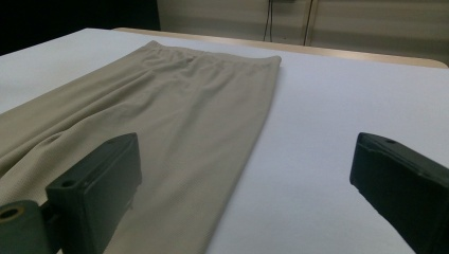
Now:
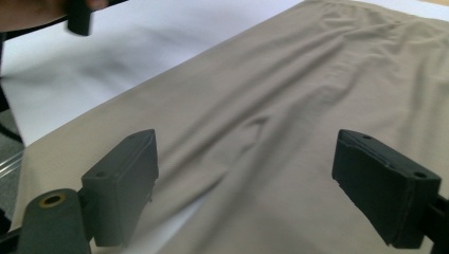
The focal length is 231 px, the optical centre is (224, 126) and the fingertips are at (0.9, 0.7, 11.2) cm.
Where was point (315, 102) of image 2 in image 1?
[112, 117]
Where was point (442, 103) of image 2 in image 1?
[204, 101]
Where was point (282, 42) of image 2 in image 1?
[106, 81]
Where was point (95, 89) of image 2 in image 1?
out of view
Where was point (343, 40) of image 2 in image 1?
[152, 73]
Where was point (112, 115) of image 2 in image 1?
out of view
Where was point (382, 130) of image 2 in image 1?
[162, 126]
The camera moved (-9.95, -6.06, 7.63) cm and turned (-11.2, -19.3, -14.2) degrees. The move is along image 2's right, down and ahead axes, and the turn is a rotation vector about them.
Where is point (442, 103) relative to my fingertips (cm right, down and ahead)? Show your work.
Same point in image 1: (204, 101)
Lens distortion: small
Corrected for the turn = (204, 101) rotated by (11.2, 19.3, 14.2) degrees = (297, 58)
Disparity in x = 297 - 442 = -145 px
Pixels from centre = 297 - 224 = 73 px
Depth = (focal length * move right - pixels from centre * move ahead) / disparity = (231 * (-9.95) - 73 * 7.63) / (-145) = (-2298.45 - 556.99) / (-145) = -2855.44 / (-145) = 19.7 cm
Right of the camera ~ 18.8 cm
Down from the camera ~ -2.0 cm
Offset = (right, down, depth) - fingertips = (18.8, -2.0, 19.7) - (0.9, 0.7, 11.2) = (17.9, -2.7, 8.5) cm
Would closing now pinch that exact spot? no
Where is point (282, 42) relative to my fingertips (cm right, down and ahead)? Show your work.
Same point in image 1: (106, 81)
Lens distortion: small
Corrected for the turn = (106, 81) rotated by (11.2, 19.3, 14.2) degrees = (207, 21)
Disparity in x = 207 - 282 = -75 px
Pixels from centre = 207 - 224 = -17 px
Depth = (focal length * move right - pixels from centre * move ahead) / disparity = (231 * (-9.95) - (-17) * 7.63) / (-75) = (-2298.45 - (-129.71)) / (-75) = -2168.74 / (-75) = 28.9 cm
Right of the camera = (x - centre x) * depth / focal length = (282 - 224) * 28.9 / 231 = 7.3 cm
Down from the camera = (y - centre y) * depth / focal length = (42 - 126) * 28.9 / 231 = -10.5 cm
Offset = (right, down, depth) - fingertips = (7.3, -10.5, 28.9) - (0.9, 0.7, 11.2) = (6.4, -11.2, 17.7) cm
Would closing now pinch that exact spot? no
